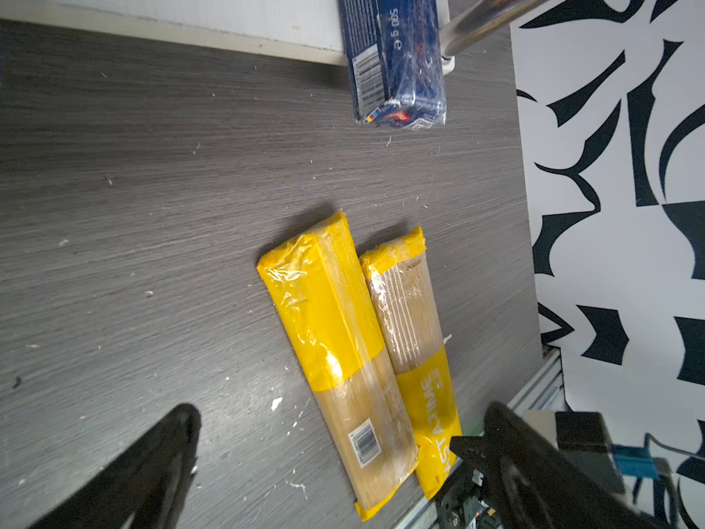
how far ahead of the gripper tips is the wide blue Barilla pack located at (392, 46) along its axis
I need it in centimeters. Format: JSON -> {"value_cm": 17.2}
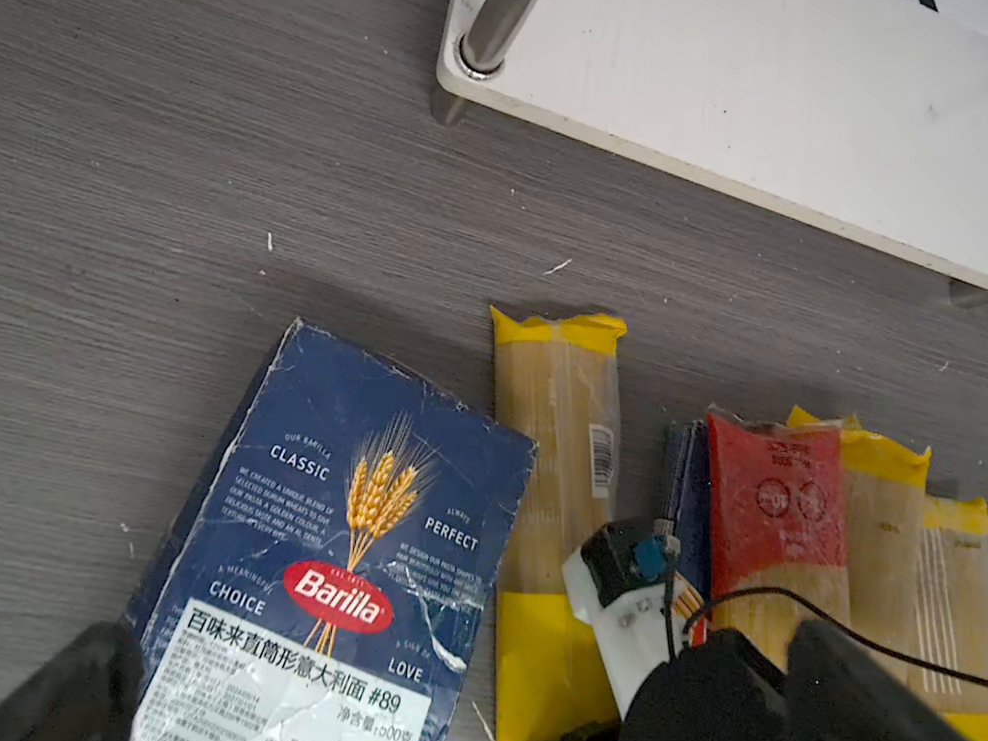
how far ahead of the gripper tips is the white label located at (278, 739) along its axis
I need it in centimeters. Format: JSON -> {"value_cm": 10.0}
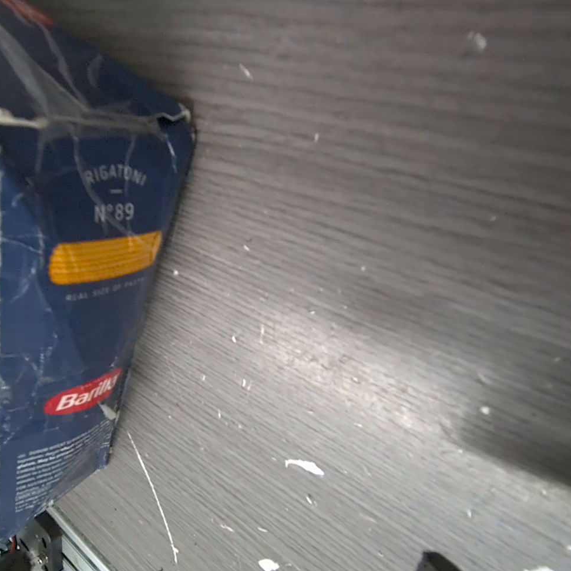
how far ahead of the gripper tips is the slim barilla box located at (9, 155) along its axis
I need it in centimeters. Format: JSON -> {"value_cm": 4.0}
